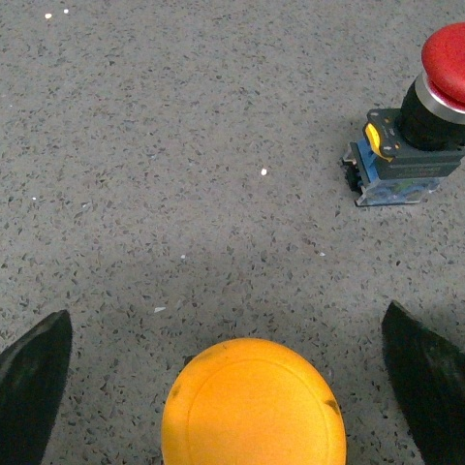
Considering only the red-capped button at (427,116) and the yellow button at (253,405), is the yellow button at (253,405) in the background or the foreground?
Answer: the foreground
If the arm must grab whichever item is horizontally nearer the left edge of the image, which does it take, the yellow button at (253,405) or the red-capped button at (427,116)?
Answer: the yellow button
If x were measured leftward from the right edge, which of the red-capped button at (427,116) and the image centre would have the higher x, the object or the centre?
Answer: the centre
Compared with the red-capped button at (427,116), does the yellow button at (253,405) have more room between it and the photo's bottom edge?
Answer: no
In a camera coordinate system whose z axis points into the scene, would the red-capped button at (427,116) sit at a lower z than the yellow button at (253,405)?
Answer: no
